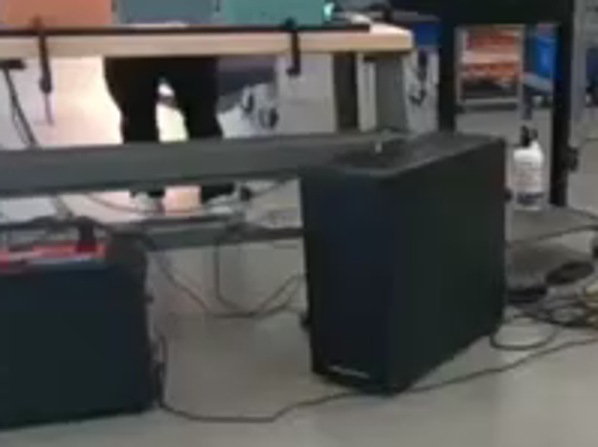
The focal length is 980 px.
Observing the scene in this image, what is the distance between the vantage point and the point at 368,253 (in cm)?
236.1

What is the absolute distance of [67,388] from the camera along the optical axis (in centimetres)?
241.0

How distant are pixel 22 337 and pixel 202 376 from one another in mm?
473

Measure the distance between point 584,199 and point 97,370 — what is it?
2143mm

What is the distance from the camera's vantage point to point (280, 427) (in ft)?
7.69

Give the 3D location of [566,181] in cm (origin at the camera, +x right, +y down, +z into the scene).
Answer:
(99.3, -16.5, 357.7)

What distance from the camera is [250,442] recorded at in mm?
2294

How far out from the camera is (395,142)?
103.65 inches

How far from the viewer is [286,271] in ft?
11.10

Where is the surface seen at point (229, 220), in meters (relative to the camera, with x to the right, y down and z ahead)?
(-0.190, -0.002, 3.078)

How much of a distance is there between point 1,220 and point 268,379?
752 millimetres

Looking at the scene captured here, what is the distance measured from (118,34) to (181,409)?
2.955ft

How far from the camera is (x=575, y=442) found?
2.17 metres

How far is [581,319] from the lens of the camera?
9.373 feet

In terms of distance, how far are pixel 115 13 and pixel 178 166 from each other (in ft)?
1.27

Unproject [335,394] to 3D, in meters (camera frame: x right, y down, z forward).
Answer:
(0.092, 0.432, 2.480)

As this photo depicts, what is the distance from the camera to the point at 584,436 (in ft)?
7.14
